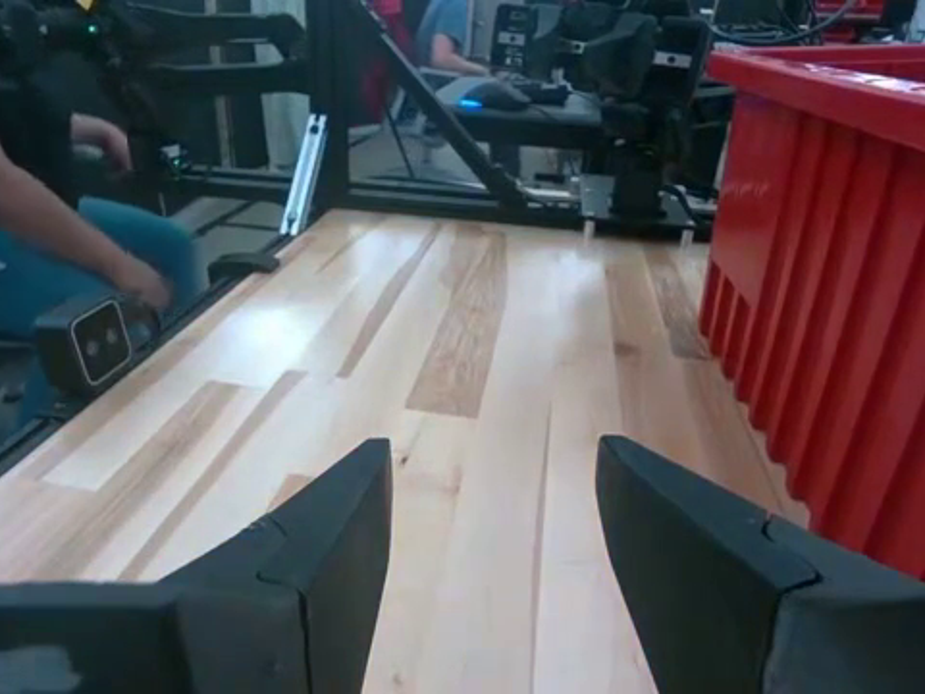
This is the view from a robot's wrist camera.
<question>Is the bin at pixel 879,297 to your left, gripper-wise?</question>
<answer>no</answer>
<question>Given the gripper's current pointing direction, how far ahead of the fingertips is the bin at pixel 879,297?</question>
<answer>The bin at pixel 879,297 is 147 mm ahead.</answer>
